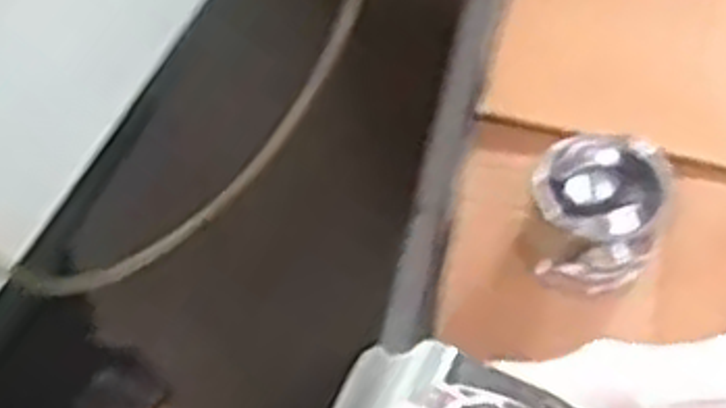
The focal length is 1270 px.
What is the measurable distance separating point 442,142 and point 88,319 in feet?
1.876

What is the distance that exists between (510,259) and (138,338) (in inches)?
21.91

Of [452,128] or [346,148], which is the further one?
[346,148]

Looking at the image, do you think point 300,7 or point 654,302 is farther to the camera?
point 300,7

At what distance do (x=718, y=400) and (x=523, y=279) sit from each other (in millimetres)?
597

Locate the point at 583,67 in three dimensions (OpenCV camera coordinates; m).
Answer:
(0.192, -0.119, 1.104)

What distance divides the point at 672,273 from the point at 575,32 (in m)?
0.263

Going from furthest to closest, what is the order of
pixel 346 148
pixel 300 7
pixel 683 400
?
pixel 300 7
pixel 346 148
pixel 683 400

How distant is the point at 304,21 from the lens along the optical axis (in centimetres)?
169.9

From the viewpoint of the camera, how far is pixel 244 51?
166.4 cm

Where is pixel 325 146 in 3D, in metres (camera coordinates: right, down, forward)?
(-0.044, -0.067, 1.502)

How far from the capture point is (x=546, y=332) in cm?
93.5

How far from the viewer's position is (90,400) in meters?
1.358

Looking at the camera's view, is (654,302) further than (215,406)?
No

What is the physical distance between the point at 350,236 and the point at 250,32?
1.151 ft

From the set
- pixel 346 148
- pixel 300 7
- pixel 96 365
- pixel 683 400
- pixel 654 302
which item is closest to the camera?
pixel 683 400

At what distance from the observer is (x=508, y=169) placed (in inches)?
39.04

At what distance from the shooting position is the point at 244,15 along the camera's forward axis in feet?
5.490

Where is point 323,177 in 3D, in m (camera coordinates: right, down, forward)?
(-0.046, -0.030, 1.488)

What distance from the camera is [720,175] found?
0.993m

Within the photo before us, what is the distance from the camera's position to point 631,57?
1.103 m

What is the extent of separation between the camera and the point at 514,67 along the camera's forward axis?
43.52 inches

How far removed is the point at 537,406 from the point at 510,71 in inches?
33.06
